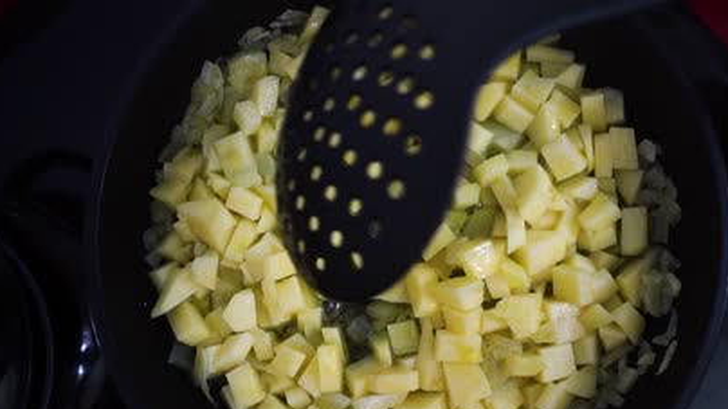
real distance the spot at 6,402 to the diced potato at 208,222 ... 9.8 centimeters
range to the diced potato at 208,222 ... 55.9 centimeters
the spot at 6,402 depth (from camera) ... 55.0 centimeters
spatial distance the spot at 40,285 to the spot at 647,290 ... 22.8 centimeters
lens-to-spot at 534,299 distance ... 54.3 centimeters
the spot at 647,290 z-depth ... 55.6 centimeters
